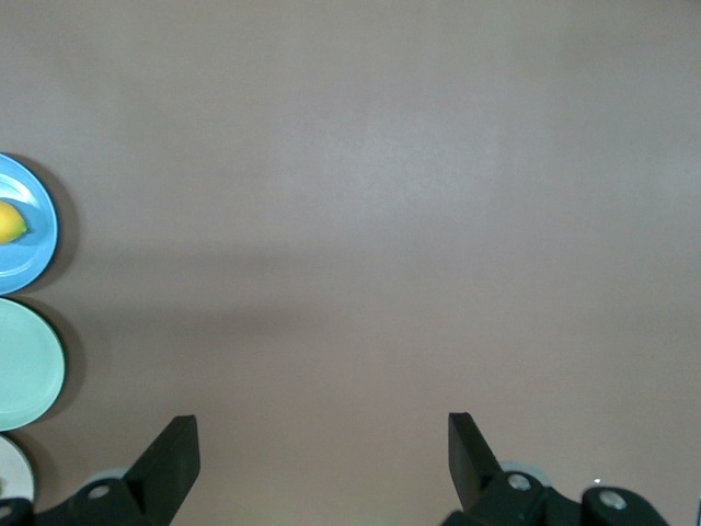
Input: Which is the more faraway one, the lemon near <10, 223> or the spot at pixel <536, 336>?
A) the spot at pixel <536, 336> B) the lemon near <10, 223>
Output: A
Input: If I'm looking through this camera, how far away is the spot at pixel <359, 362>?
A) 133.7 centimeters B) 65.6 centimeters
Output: B
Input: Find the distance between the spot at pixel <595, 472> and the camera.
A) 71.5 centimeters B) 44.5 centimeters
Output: A
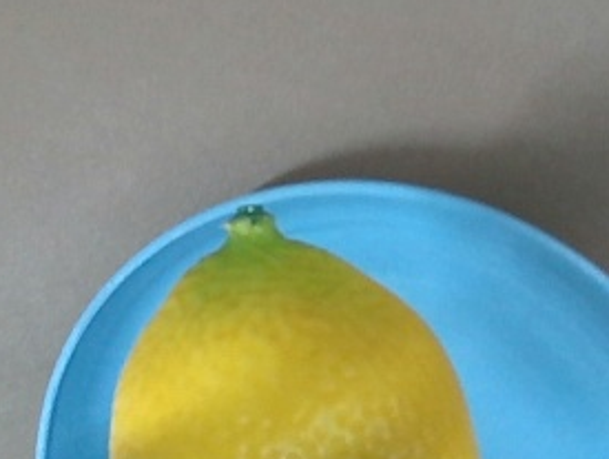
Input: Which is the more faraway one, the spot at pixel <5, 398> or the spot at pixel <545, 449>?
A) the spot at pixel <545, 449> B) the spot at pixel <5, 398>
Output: B
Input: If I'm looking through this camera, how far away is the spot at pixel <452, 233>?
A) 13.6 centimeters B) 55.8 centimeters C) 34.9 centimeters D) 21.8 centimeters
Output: D
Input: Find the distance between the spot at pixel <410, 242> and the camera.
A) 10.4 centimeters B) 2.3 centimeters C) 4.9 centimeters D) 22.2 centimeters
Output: D
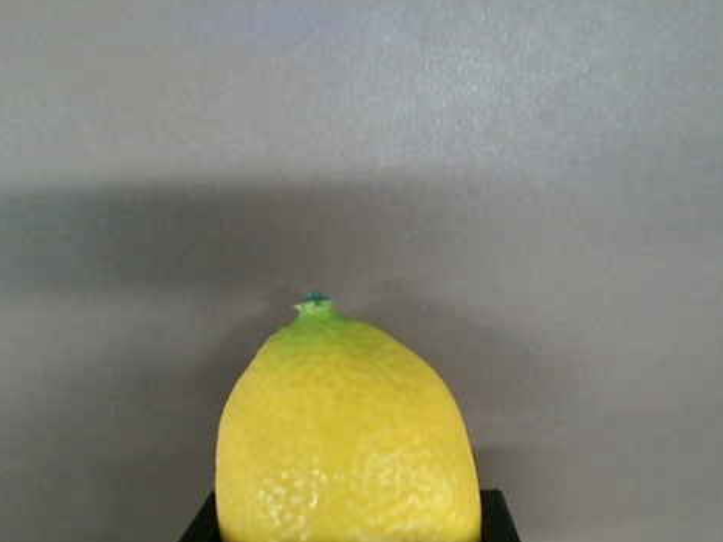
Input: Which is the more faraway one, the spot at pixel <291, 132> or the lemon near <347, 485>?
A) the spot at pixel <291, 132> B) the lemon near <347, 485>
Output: A
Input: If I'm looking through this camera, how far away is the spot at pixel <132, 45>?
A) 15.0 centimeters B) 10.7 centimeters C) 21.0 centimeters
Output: A
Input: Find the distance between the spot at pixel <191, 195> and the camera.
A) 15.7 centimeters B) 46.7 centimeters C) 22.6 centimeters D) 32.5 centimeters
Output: A
